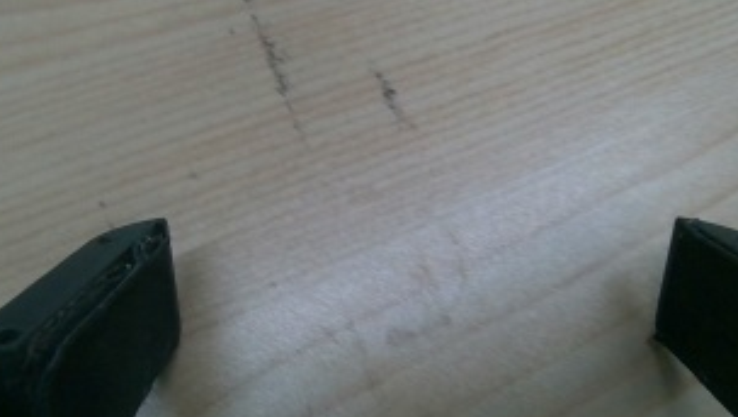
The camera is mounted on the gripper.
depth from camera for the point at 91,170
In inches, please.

4.2

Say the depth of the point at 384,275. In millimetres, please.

101

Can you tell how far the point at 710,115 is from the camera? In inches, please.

4.5

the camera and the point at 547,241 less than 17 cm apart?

Yep.

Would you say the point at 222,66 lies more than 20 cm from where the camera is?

Nope.

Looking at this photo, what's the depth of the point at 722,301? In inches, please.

2.9

